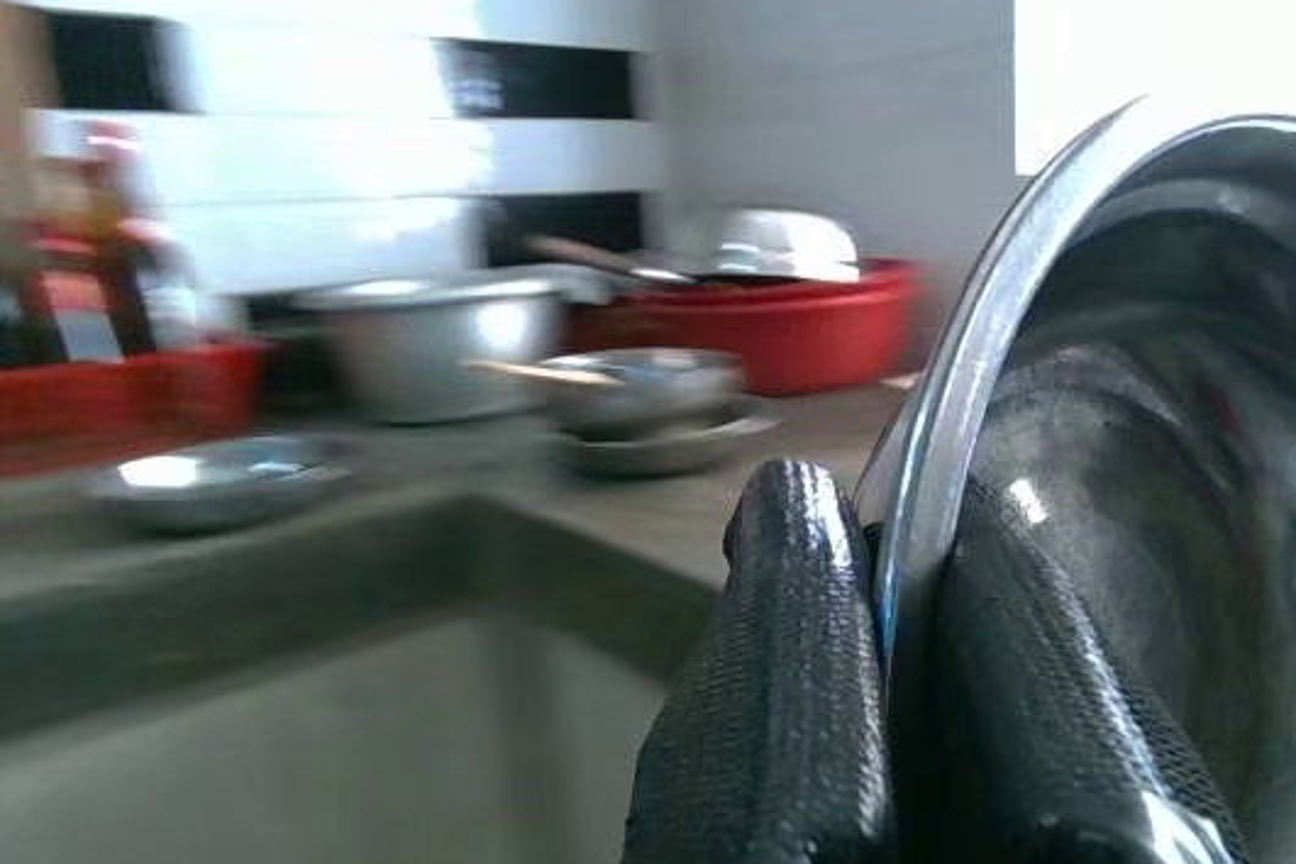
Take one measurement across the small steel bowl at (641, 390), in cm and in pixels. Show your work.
Real size ≈ 13.8 cm
Opposite edges: (548, 399), (742, 382)
Apparent size = sqrt((742 - 548)^2 + (399 - 382)^2) = 195 px
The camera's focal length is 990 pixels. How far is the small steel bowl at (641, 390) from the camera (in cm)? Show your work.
Depth = focal length * real size / apparent size = 990 * 13.8 / 195 = 70.1 cm
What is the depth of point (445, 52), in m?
1.19
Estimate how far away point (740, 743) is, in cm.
6.0
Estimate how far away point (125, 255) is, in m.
0.86
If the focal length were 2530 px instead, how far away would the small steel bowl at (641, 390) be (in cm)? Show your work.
Depth = focal length * real size / apparent size = 2530 * 13.8 / 195 = 179.0 cm
